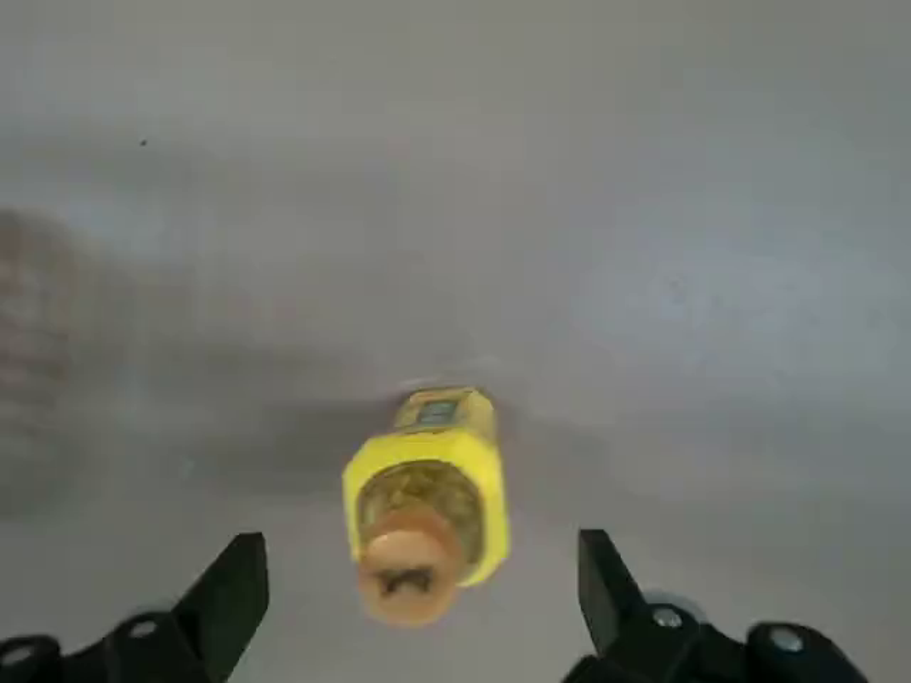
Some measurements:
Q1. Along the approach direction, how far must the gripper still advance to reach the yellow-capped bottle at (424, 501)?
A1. 4 centimeters or so.

